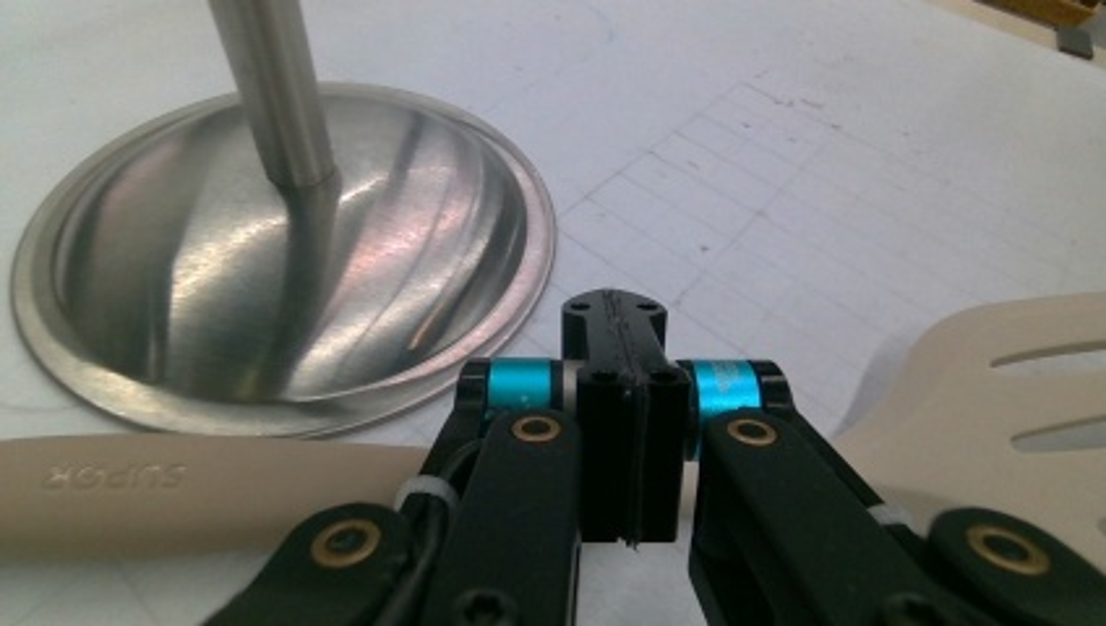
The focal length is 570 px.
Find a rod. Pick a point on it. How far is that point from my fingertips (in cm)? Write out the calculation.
Where the fingertips would meet: pixel (601, 350), depth ≈ 11.4 cm
Rod: pixel (262, 32), depth ≈ 12.3 cm
Forward = object depth − fingertip depth = 12.3 − 11.4 = 0.9 cm
Right of the fingertips ≈ -7.4 cm
Down from the fingertips ≈ -6.9 cm
Distance = √(forward² + right² + down²) = √(0.9² + (-7.4)² + (-6.9)²) = 10.2 cm
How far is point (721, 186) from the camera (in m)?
0.21
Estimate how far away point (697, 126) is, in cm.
23.2
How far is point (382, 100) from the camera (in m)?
0.21
